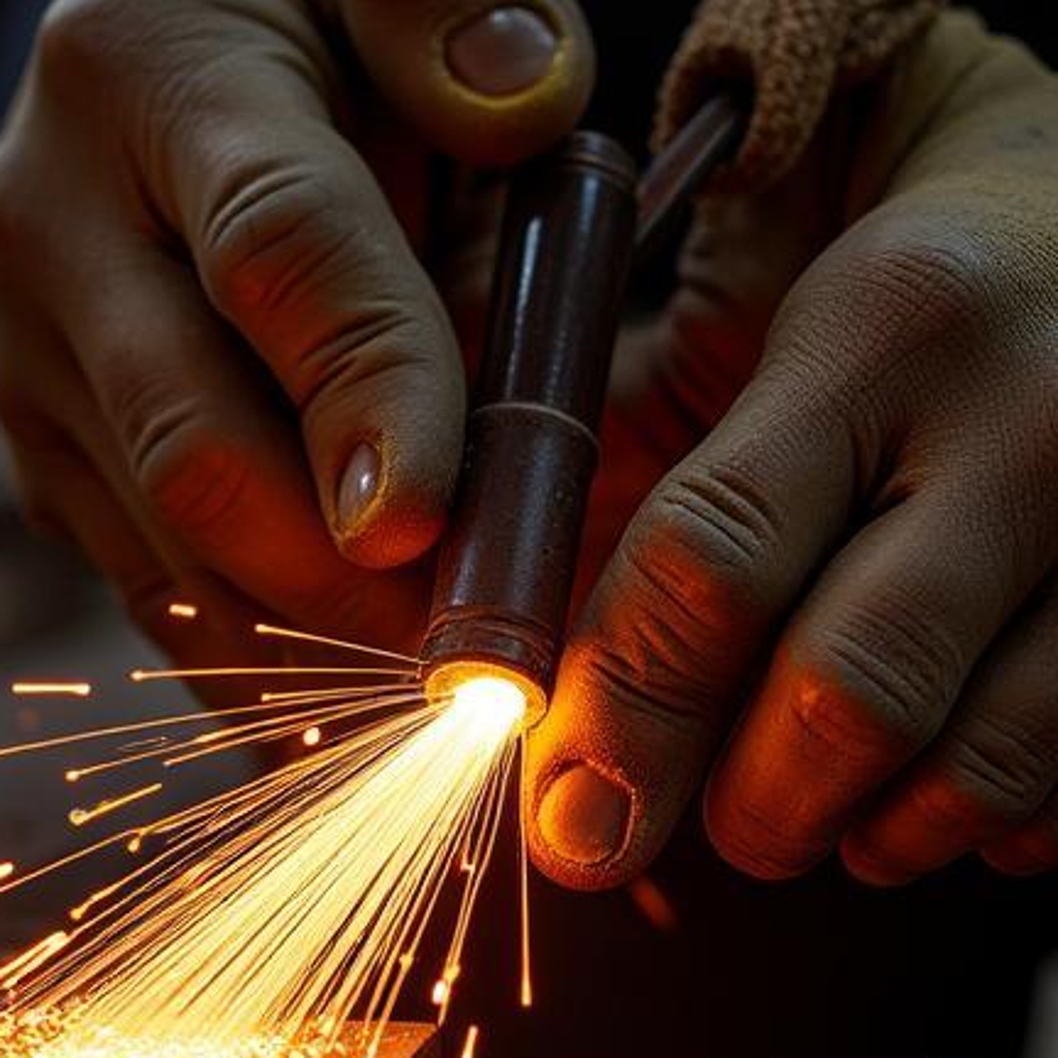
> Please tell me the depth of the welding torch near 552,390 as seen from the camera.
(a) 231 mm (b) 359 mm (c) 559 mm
(c) 559 mm
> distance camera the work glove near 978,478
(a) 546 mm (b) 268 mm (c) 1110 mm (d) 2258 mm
(a) 546 mm
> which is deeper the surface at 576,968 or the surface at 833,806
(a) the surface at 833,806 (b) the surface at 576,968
(b) the surface at 576,968
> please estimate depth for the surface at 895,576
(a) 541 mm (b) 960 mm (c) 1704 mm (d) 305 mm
(a) 541 mm
